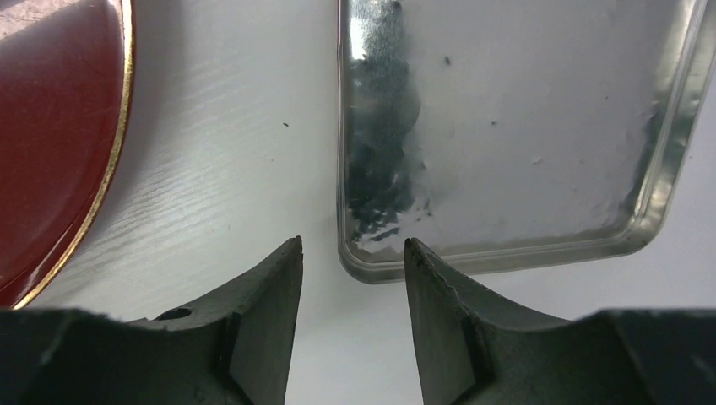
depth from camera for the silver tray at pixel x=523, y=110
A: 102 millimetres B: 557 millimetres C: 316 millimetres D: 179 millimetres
D
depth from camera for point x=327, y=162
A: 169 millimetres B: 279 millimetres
A
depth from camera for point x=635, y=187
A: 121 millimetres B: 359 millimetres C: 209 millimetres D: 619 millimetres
C
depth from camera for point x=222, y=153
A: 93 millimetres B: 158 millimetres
B
